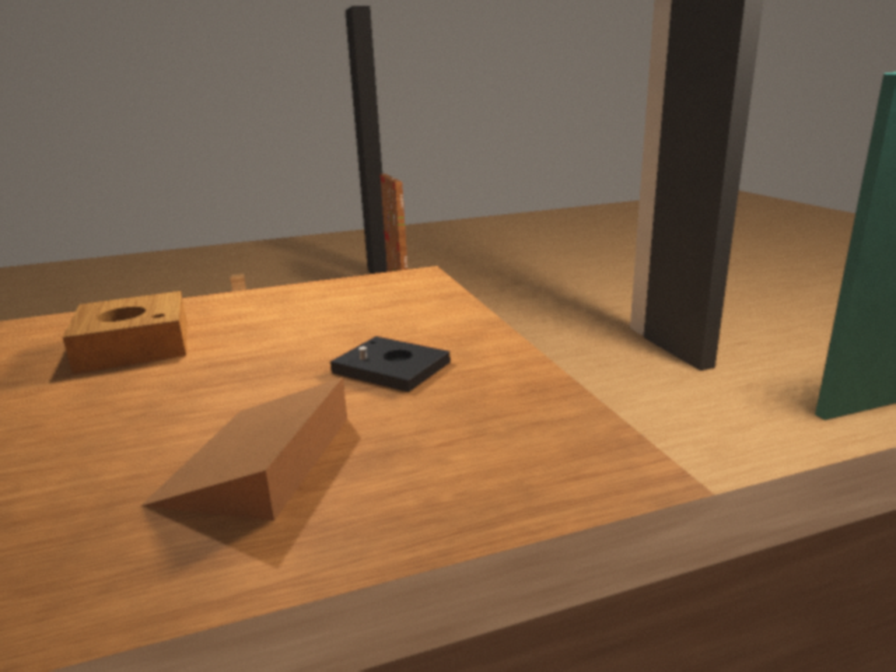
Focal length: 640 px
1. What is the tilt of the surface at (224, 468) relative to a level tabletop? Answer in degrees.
~21 deg
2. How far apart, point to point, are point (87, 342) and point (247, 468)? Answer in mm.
~360 millimeters
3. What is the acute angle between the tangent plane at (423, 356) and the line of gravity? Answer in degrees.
~90 deg
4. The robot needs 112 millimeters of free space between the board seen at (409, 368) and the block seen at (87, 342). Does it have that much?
yes
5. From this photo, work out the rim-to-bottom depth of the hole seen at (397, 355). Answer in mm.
~9 millimeters
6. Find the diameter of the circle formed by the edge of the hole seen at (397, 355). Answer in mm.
~32 millimeters
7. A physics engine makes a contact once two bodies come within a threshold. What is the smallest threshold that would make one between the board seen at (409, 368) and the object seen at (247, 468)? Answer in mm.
~70 millimeters
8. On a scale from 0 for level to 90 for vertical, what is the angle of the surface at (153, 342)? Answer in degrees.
~90 deg
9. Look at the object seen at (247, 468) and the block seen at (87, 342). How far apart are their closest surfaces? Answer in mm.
~175 millimeters
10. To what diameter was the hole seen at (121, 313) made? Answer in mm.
~54 millimeters
